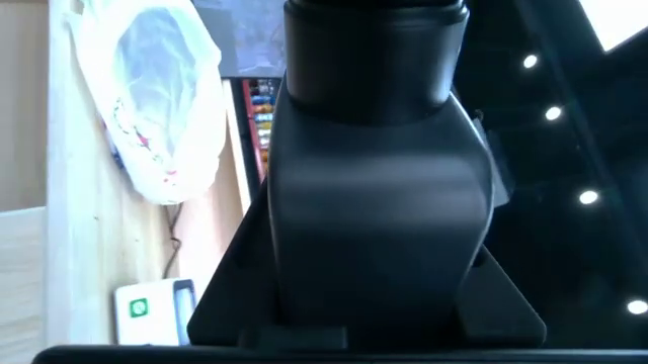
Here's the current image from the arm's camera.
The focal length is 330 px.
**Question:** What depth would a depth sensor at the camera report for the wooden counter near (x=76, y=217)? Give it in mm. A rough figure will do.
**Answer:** 307 millimeters

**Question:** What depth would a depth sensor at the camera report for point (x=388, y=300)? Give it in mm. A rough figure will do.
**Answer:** 69 millimeters

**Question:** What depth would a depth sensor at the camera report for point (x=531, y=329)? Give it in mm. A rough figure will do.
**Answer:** 67 millimeters

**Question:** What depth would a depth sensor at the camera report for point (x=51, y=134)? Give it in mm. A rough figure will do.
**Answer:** 303 millimeters

